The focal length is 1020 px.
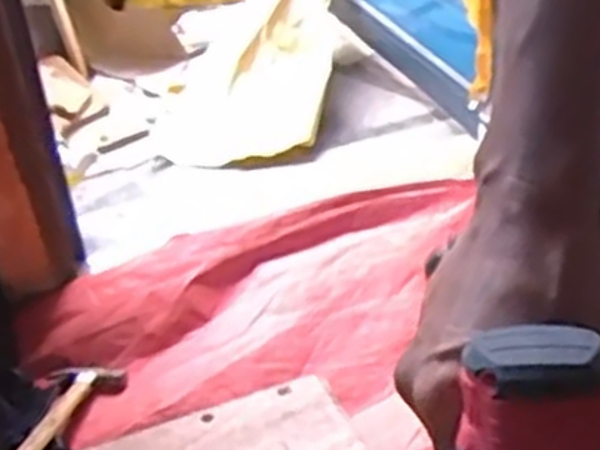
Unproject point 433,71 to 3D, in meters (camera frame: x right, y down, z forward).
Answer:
(0.358, -0.412, 2.761)

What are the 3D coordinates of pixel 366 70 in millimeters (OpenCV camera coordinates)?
(170, -395, 2618)

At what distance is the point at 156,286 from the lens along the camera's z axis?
1.768 m

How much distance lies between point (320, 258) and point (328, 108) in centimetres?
74.5

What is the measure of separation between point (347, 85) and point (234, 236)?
0.829m

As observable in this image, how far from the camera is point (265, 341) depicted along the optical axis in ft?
5.457

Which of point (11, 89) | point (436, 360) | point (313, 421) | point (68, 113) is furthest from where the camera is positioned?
point (68, 113)

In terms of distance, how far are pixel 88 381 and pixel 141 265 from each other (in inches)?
9.71

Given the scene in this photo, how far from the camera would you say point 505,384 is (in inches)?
12.53

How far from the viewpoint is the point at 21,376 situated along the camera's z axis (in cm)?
165.5

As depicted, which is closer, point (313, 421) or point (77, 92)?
point (313, 421)

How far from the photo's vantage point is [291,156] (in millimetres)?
2441

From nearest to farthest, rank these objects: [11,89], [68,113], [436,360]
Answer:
[436,360] → [11,89] → [68,113]

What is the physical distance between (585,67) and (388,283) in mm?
1373

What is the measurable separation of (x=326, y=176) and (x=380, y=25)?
0.640 meters

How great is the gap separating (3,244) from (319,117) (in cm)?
105.2

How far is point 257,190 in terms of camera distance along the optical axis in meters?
2.289

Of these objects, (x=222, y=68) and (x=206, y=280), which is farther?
(x=222, y=68)

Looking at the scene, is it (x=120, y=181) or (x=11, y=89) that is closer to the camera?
(x=11, y=89)

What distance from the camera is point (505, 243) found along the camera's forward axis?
0.391 meters

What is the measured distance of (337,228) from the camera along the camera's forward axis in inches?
74.13

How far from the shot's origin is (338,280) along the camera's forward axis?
5.788 ft

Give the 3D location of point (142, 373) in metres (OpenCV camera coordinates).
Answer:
(-0.256, 0.243, 1.657)
